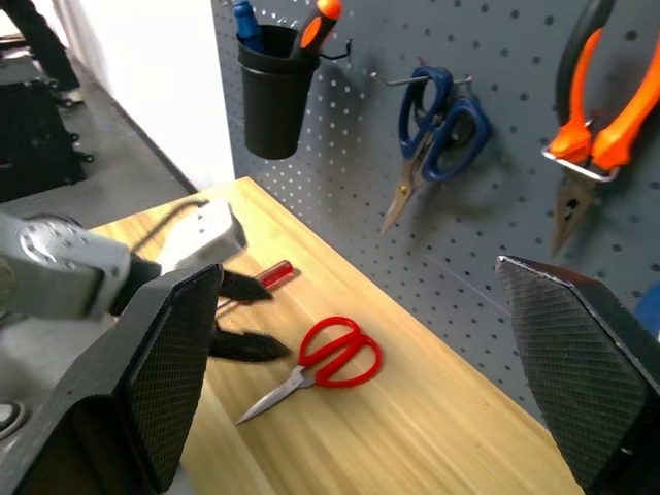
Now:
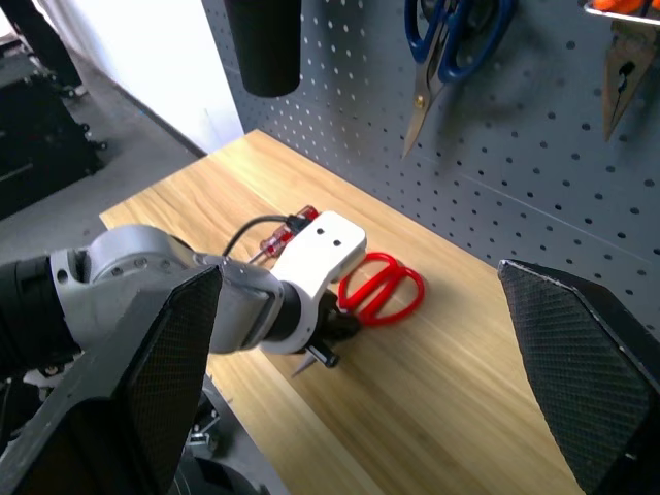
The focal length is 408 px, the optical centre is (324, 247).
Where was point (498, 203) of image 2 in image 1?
[460, 290]
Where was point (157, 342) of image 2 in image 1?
on the gripper
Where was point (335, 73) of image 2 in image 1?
[330, 146]
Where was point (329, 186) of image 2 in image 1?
[307, 243]
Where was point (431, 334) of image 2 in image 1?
[382, 403]
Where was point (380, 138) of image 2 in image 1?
[361, 210]
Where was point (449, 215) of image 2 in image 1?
[414, 291]
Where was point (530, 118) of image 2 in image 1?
[494, 222]
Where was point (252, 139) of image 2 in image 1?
[241, 185]
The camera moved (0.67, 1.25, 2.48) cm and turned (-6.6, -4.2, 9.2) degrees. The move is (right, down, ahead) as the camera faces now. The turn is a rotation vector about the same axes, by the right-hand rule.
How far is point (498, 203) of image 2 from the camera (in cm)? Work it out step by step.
In image 1: (460, 290)
Lens distortion: small
With the camera's turn undone = (460, 290) rotated by (6.6, 4.2, -9.2) degrees = (495, 218)
Disparity in y = 218 - 203 = 15 px
Pixels from centre = 218 - 247 = -29 px
Depth = (focal length × move down - pixels from centre × move ahead) / disparity = (408 × 1.25 - (-29) × 2.48) / 15 = (510 - (-71.92)) / 15 = 581.92 / 15 = 38.8 cm
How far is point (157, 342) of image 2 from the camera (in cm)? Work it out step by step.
In image 1: it moves with the camera, so can't triangulate
Estimated depth ≈ 6.7 cm
